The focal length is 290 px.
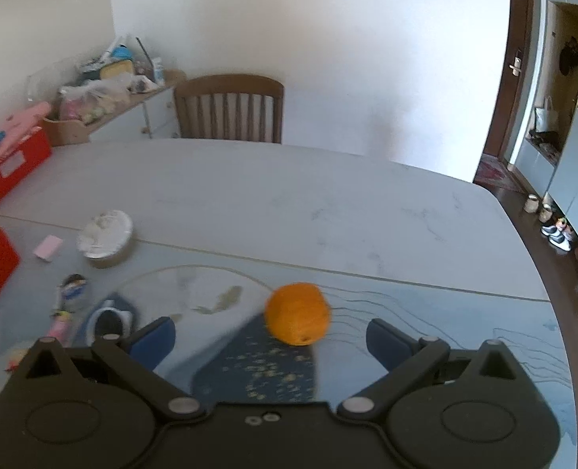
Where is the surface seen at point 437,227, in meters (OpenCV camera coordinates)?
(0.208, -0.011, 0.375)

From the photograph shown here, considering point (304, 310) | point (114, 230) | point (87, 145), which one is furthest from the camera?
point (87, 145)

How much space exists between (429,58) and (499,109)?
200.7cm

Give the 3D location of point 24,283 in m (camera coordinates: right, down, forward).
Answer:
(-0.361, 0.060, 0.277)

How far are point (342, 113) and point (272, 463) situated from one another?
1.20 meters

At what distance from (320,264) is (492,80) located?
3.723ft

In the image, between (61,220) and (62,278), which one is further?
(61,220)

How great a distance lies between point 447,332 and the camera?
0.25m

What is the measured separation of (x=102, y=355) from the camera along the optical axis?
0.222 feet

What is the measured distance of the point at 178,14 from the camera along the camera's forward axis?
0.88m

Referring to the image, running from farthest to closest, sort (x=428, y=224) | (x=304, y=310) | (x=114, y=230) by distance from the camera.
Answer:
(x=428, y=224)
(x=114, y=230)
(x=304, y=310)

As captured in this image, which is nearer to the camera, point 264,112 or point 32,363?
point 32,363

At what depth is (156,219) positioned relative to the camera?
1.234ft

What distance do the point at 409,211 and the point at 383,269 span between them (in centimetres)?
12.9

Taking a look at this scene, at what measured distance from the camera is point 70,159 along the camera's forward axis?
558 millimetres

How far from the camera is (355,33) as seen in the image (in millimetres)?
871

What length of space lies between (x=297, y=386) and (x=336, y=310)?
85 mm

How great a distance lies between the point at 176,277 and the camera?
0.30 metres

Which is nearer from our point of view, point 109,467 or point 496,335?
point 109,467

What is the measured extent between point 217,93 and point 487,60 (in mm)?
1085

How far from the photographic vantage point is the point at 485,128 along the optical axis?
0.98m

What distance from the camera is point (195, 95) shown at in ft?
3.42

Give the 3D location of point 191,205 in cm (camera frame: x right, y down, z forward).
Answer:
(-13.7, -4.2, 40.0)
